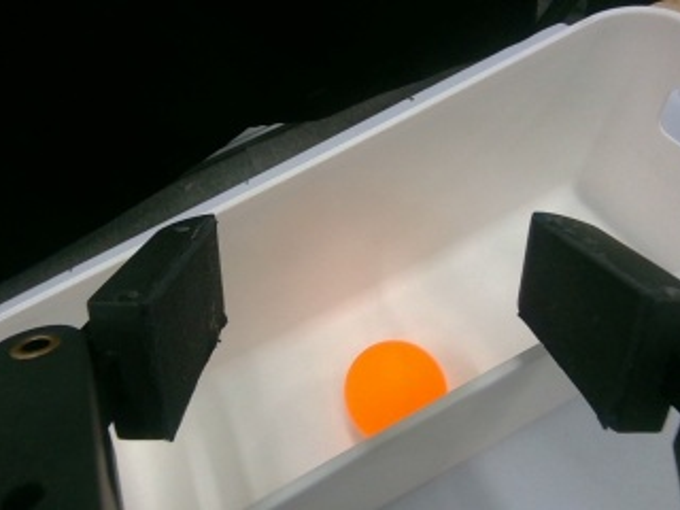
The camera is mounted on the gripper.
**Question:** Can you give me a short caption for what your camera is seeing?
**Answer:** Gripper over an orange ball in a white bin

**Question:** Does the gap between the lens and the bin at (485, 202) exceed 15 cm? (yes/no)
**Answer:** yes

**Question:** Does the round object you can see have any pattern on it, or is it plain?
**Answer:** It's plain, with no visible pattern or markings.

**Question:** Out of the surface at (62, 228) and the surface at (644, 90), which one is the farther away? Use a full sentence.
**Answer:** Between the surface at (62, 228) and the surface at (644, 90), the more distant from the lens is the surface at (62, 228).

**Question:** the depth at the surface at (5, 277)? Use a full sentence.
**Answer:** The scene depth at the surface at (5, 277) is 113.9 cm.

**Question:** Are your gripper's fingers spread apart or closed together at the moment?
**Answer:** Spread apart

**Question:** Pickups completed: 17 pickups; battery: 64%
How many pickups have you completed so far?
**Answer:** I've completed 17 pickups so far.

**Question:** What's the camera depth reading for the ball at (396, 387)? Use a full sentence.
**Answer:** The camera's distance to the ball at (396, 387) comes out to 20.7 cm.

